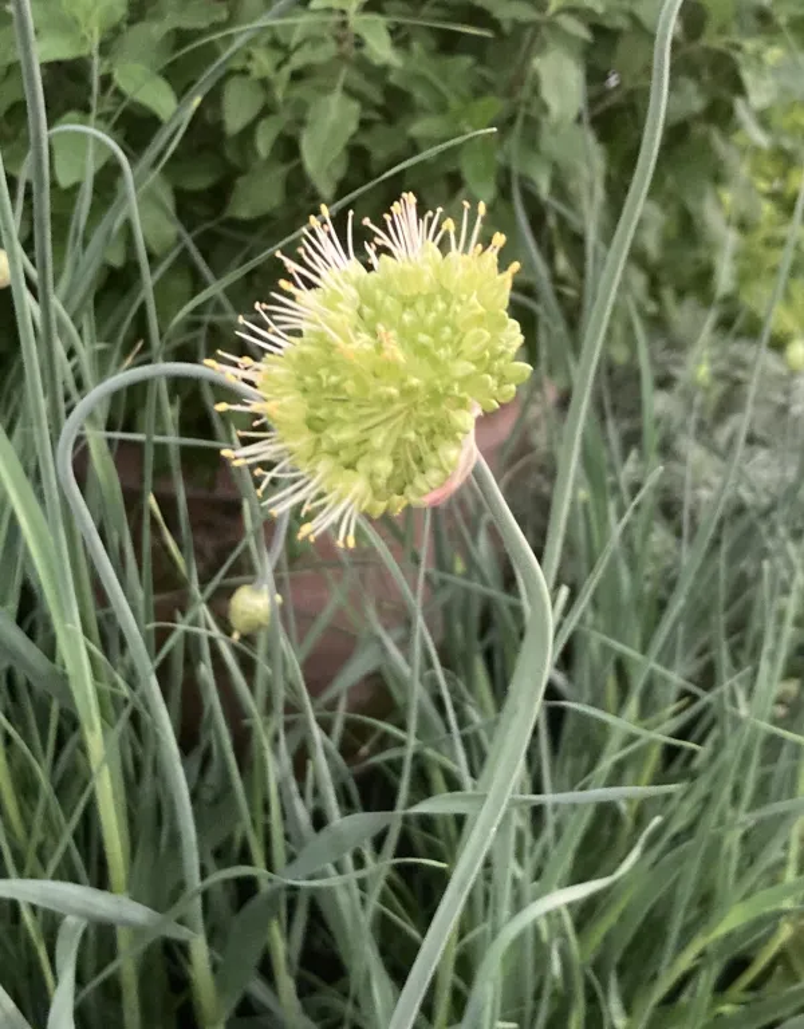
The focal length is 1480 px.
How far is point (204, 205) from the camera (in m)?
0.817
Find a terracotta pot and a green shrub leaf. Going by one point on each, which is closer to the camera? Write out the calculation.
Terracotta pot: at (302, 574), depth ≈ 86.3 cm
Green shrub leaf: at (328, 138), depth ≈ 72.8 cm
Depths: 72.8 < 86.3
Answer: green shrub leaf
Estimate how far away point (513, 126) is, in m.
0.805
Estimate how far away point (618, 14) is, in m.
0.772
